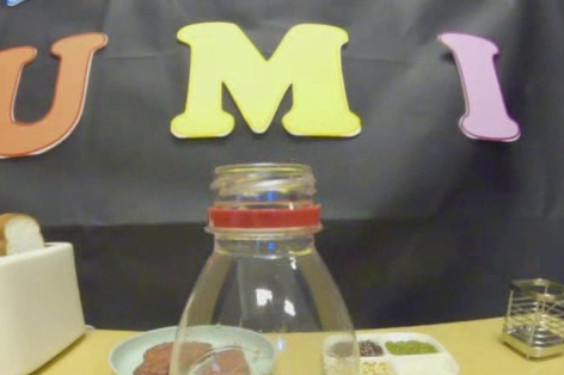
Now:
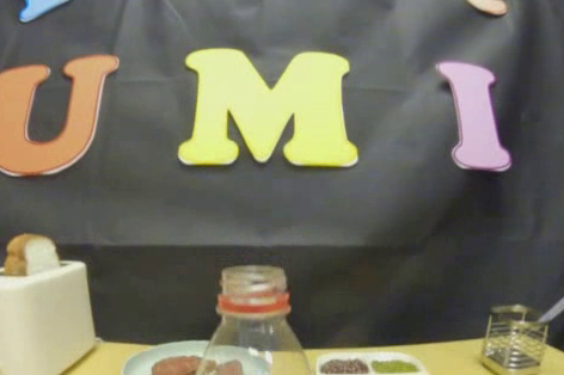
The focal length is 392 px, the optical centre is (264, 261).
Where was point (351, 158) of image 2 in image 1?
[354, 128]
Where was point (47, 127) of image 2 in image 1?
[33, 106]
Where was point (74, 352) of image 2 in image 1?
[60, 341]
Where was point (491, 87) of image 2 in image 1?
[495, 59]
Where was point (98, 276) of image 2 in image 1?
[88, 259]
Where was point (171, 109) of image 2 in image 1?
[163, 83]
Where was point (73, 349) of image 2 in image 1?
[59, 337]
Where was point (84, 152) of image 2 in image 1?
[72, 130]
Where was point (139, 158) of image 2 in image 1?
[129, 134]
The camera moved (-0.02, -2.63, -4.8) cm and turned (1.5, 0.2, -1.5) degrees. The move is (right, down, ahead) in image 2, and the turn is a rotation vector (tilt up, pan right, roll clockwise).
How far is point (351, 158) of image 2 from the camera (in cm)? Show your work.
Same point in image 1: (354, 128)
Lens distortion: too large to triangulate
Estimated depth ≈ 72.3 cm
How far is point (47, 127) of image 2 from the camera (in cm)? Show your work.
Same point in image 1: (33, 106)
Lens distortion: too large to triangulate
Estimated depth ≈ 67.7 cm
